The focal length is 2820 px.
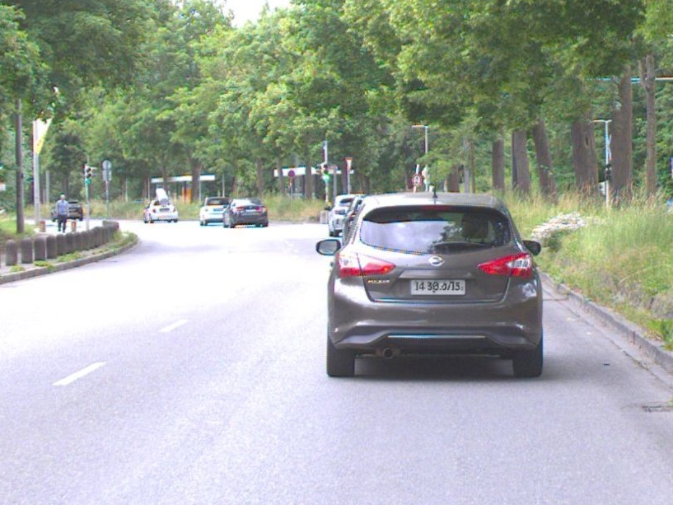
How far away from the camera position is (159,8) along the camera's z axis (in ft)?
263

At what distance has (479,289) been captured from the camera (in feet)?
71.8

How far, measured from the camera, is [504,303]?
71.8 ft

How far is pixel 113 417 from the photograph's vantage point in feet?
62.3

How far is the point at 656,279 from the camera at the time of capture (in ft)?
111

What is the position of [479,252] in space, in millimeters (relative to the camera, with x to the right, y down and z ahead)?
(1119, -3, 21994)

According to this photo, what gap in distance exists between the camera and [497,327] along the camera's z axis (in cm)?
2185

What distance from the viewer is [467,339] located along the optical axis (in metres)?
21.8

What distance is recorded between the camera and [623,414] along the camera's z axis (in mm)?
19456

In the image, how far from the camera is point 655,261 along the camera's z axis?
34970 millimetres
